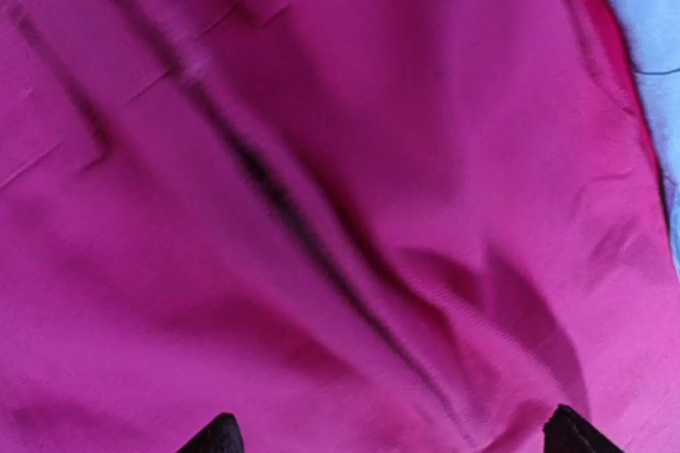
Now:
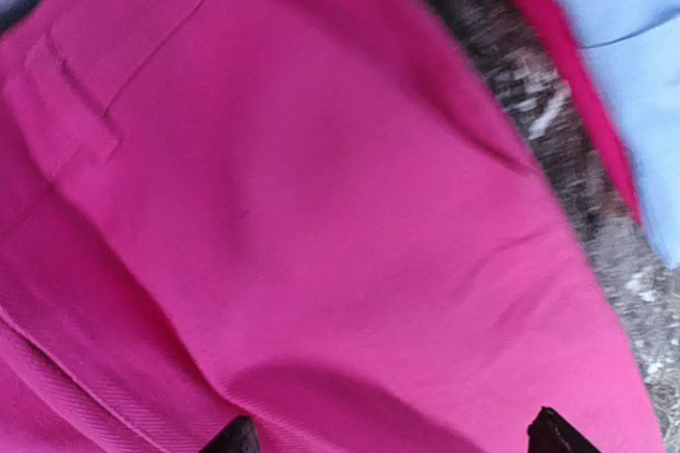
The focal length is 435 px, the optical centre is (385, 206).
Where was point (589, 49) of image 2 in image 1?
[649, 76]
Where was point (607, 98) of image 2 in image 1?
[655, 125]
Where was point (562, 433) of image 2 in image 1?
on the gripper
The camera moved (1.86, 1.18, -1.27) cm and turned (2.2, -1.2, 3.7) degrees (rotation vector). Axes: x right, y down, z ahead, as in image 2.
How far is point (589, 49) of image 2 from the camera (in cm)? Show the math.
Same point in image 1: (649, 76)
Lens distortion: too large to triangulate
Depth ≈ 15.7 cm
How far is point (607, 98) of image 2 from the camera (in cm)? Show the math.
Same point in image 1: (655, 125)
Lens distortion: too large to triangulate
Depth ≈ 17.0 cm
